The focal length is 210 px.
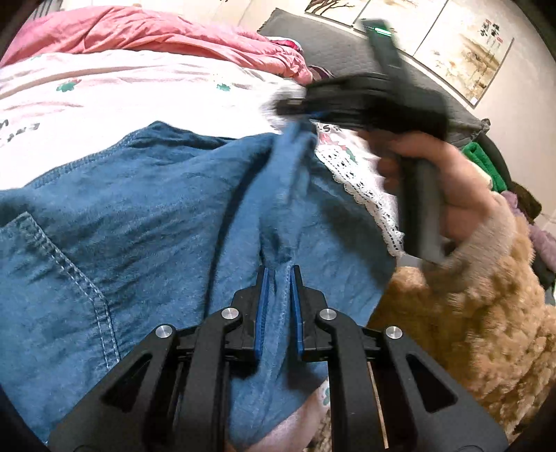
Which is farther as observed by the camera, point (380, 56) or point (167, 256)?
point (380, 56)

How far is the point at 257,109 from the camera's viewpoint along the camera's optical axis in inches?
13.60

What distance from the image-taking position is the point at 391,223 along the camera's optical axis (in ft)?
0.851

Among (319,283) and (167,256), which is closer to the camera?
(167,256)

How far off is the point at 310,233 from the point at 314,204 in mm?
35

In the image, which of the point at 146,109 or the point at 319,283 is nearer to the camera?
the point at 319,283

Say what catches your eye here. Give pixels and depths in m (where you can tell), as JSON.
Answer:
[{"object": "pink bedspread", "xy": [133, 33]}, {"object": "fluffy tan sleeve", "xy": [486, 296]}, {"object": "grey headboard", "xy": [340, 52], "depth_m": 1.231}, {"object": "white lace hem", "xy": [365, 195]}]

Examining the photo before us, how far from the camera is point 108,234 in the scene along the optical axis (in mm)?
70

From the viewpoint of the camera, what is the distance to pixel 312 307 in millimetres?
84

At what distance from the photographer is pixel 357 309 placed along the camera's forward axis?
15.8cm

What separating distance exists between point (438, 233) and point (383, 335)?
0.121m

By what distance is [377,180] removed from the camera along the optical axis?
1.124 ft

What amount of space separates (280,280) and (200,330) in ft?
0.192

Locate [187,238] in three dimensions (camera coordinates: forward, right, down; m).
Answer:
(0.099, -0.044, 0.008)

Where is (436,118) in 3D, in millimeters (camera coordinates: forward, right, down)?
(103, 109, -70)

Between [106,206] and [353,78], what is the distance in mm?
173

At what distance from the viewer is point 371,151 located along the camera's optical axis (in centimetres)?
16.3

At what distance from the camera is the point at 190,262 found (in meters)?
0.096
